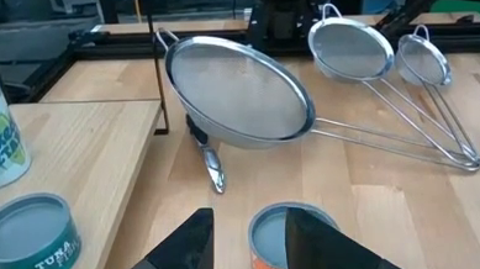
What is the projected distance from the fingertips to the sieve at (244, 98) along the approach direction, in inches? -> Projected onto the approach axis, the distance from the fingertips to the sieve at (244, 98) comes to 14.6 in.
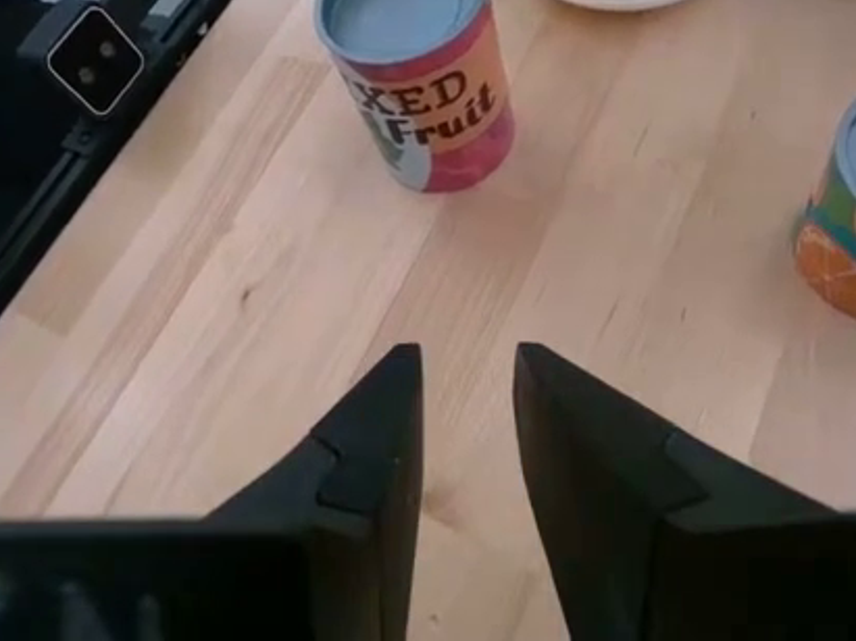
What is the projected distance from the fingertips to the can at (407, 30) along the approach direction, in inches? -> Projected onto the approach axis, the distance from the fingertips to the can at (407, 30) comes to 6.2 in.
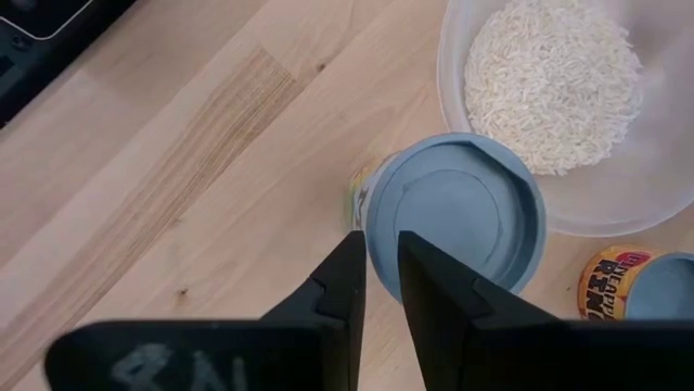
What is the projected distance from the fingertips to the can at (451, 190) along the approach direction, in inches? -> Projected onto the approach axis, the distance from the fingertips to the can at (451, 190) comes to 0.5 in.
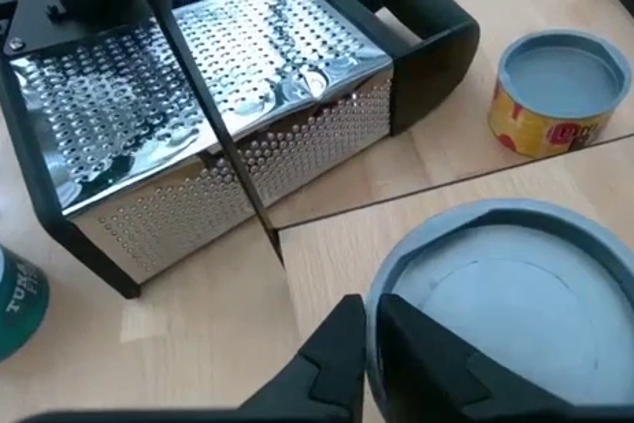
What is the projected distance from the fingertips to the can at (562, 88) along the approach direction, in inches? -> Projected onto the approach axis, the distance from the fingertips to the can at (562, 88) comes to 5.8 in.
